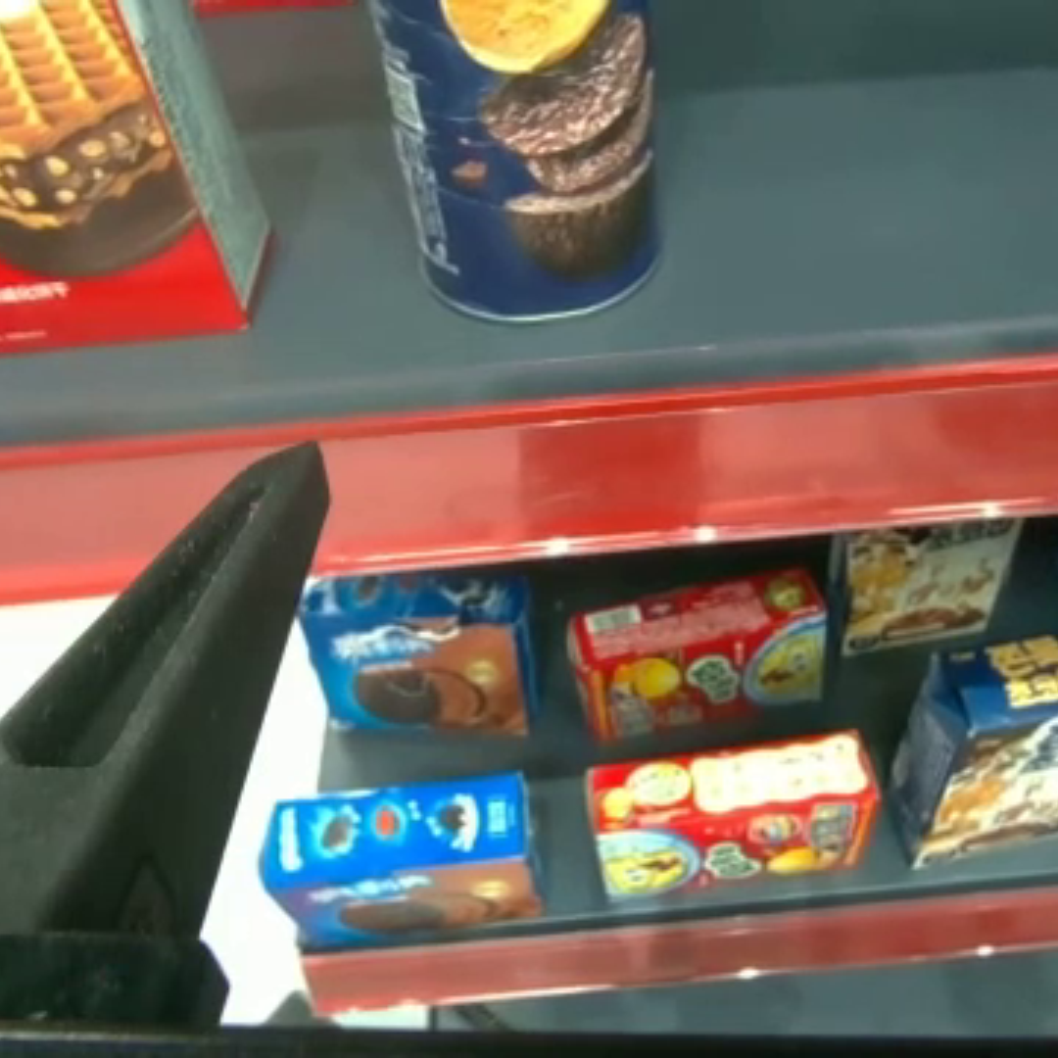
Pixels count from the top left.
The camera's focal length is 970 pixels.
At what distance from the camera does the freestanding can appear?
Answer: 0.181m.
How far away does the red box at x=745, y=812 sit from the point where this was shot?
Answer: 0.438m.
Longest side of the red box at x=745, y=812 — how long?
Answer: 0.128m.
